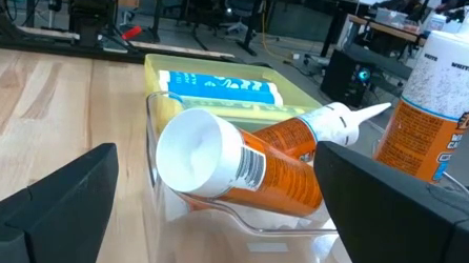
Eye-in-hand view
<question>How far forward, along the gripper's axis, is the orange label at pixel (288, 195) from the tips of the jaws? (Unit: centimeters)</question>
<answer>about 9.6 cm</answer>
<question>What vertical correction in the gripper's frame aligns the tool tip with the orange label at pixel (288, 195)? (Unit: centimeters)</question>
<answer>8.4 cm down</answer>
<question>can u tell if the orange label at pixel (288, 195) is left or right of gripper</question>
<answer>right</answer>
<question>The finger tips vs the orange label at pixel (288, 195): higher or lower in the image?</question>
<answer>higher</answer>
